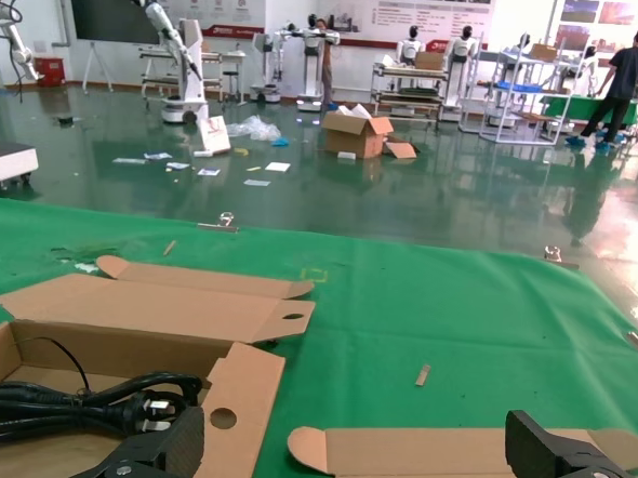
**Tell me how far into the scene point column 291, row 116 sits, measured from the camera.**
533 centimeters

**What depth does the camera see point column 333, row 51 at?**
545 centimeters

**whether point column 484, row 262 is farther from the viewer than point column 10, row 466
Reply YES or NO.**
YES

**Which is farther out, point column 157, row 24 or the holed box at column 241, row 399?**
point column 157, row 24

